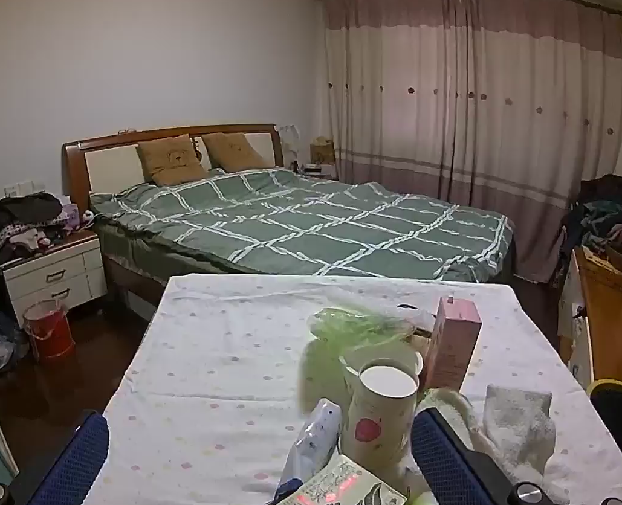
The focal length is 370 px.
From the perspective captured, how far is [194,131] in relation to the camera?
2.674 m

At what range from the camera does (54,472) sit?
60 mm

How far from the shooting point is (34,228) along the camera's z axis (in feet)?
5.096

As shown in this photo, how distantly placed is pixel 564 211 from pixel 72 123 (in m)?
3.687

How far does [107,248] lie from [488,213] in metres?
2.376

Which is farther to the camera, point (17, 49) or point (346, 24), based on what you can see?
point (346, 24)

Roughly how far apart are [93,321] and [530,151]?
3489 mm

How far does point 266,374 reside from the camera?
17.04 inches

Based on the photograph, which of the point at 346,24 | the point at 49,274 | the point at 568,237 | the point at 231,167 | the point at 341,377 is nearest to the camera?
the point at 341,377

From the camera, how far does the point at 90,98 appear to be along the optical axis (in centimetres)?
199.9

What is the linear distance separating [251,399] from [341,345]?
11.8cm

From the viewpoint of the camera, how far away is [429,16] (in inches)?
112.45

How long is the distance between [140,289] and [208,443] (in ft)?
5.246

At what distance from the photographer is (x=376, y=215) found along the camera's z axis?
202.6 centimetres

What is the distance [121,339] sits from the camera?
1.740 metres

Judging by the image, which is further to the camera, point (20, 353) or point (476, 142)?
point (476, 142)

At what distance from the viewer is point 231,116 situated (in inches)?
117.99

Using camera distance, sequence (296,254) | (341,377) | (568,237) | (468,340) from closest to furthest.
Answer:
(468,340)
(341,377)
(296,254)
(568,237)

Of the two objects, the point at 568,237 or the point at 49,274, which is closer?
the point at 49,274

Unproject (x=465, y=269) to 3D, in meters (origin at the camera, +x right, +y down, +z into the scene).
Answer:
(0.551, 0.042, 1.244)

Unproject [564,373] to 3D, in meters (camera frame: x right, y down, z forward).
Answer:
(0.401, 0.160, 0.454)

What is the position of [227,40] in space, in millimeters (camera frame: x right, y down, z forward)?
(-629, -1858, 2788)

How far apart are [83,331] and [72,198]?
0.850 meters
